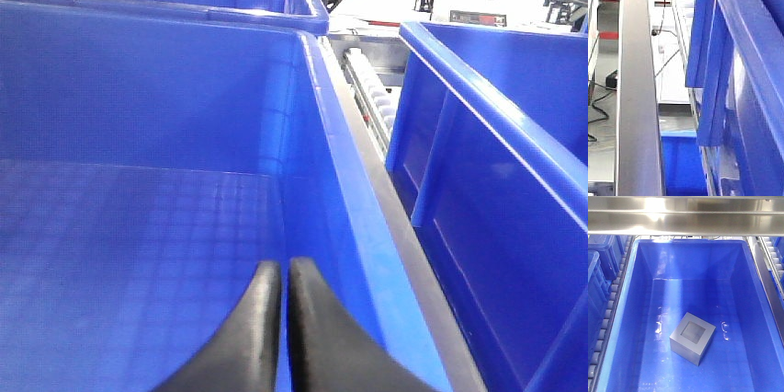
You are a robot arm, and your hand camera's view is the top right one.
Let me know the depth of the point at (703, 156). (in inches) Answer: 18.8 in
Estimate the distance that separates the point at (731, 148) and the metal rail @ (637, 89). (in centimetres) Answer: 16.3 cm
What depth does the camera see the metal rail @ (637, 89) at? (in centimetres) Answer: 50.1 cm
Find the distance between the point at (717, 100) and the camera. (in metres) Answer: 0.402 m
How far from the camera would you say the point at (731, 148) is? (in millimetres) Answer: 368 mm
